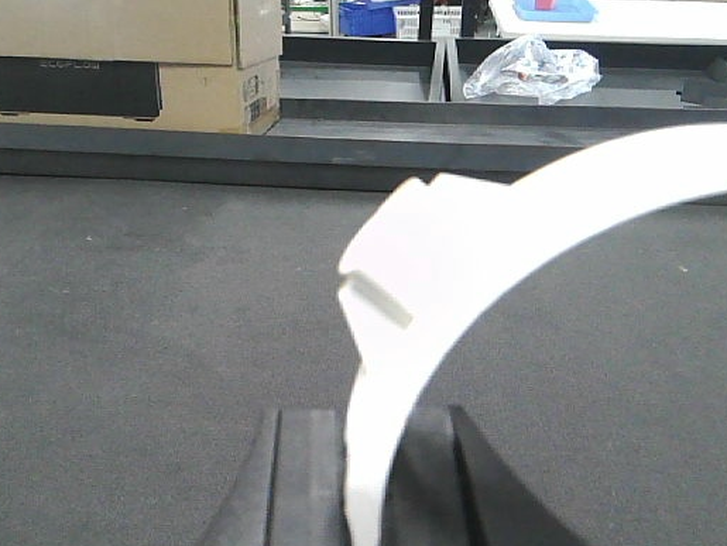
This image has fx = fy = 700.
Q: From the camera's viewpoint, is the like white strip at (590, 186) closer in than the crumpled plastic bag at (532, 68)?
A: yes
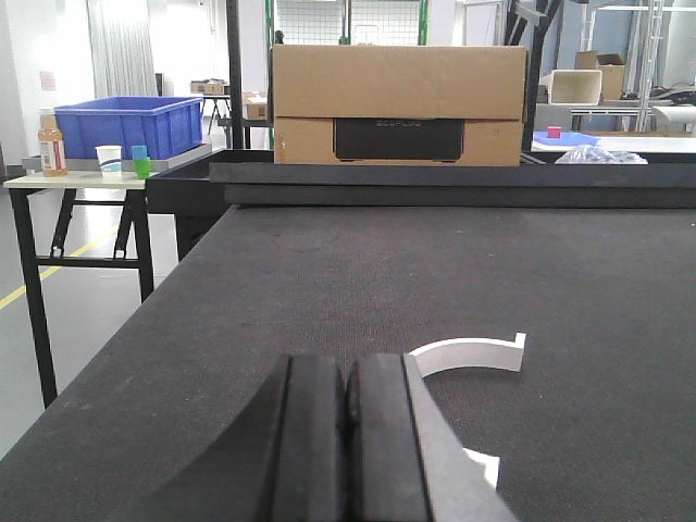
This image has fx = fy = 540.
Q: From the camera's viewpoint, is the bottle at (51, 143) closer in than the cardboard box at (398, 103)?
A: no
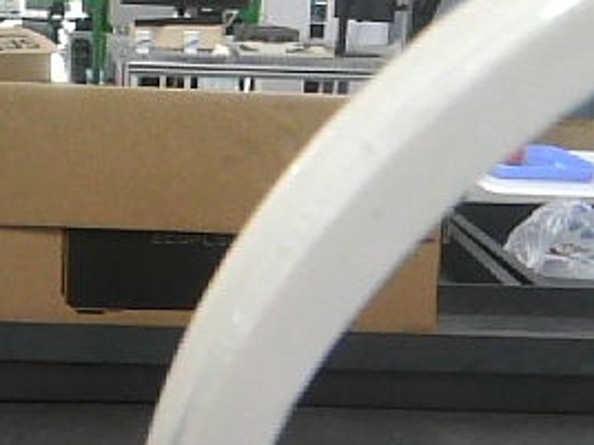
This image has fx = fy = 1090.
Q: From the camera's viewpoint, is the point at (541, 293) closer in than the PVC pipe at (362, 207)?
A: no
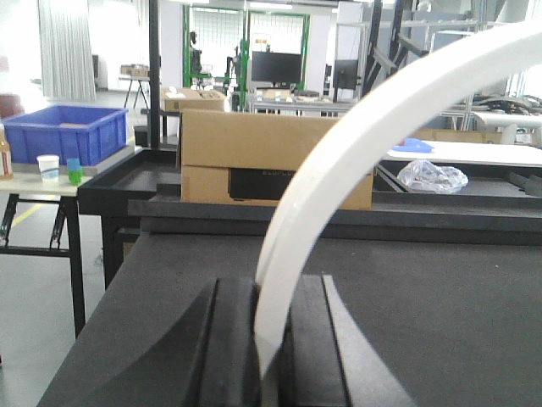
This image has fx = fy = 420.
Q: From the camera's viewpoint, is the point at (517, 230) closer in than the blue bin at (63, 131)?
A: yes
